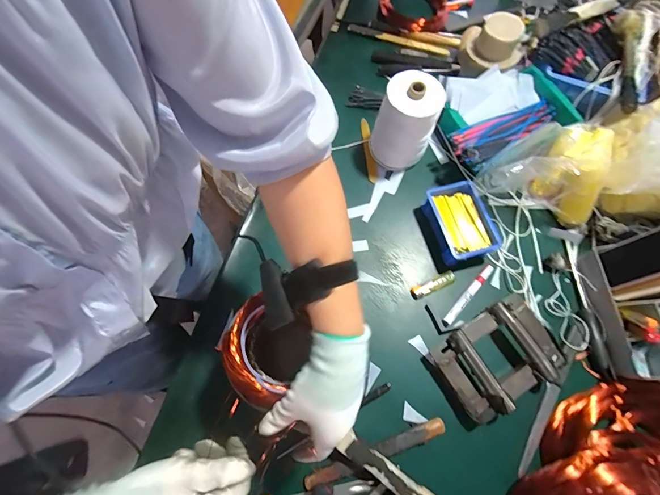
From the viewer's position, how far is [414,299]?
62.0 cm

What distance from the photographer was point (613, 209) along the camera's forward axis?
0.636 metres

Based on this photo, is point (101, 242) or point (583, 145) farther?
point (583, 145)

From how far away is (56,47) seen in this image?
157 mm

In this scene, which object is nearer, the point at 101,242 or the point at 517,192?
the point at 101,242

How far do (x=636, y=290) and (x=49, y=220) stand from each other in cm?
77.9

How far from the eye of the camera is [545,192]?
650 millimetres

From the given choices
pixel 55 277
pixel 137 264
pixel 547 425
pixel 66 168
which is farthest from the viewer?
pixel 547 425

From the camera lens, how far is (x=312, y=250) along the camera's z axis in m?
0.311

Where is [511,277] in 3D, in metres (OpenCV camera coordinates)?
(0.355, 0.058, 0.641)

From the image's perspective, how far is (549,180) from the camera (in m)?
0.630

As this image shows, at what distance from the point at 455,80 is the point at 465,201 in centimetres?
26.2

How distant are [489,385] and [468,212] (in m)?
0.317

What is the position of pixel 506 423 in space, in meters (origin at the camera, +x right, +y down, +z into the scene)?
(0.296, 0.296, 0.552)

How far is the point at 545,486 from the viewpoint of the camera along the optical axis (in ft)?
1.630

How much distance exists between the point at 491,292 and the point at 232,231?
1190 mm

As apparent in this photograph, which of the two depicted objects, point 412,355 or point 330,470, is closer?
point 330,470

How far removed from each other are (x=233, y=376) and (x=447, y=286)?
0.423 metres

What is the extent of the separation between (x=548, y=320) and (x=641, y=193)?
27.3 centimetres

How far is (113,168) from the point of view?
213 millimetres

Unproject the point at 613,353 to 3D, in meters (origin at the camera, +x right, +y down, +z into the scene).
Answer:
(0.487, 0.183, 0.564)

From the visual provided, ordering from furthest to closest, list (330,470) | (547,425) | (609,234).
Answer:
1. (609,234)
2. (547,425)
3. (330,470)

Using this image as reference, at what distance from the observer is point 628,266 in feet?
1.898
